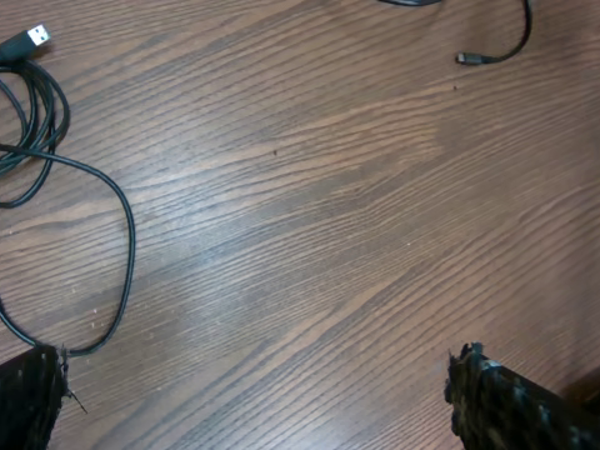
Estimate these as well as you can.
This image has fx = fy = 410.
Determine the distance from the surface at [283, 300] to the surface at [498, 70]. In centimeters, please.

Around 35.1 cm, point to point.

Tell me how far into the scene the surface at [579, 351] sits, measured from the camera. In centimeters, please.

Looks like 45.5 cm.

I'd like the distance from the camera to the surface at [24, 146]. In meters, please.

0.297 m or so.

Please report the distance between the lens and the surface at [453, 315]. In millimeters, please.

The camera is 410 mm from the surface at [453, 315].

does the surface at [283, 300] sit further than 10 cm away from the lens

Yes

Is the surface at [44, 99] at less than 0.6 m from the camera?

Yes

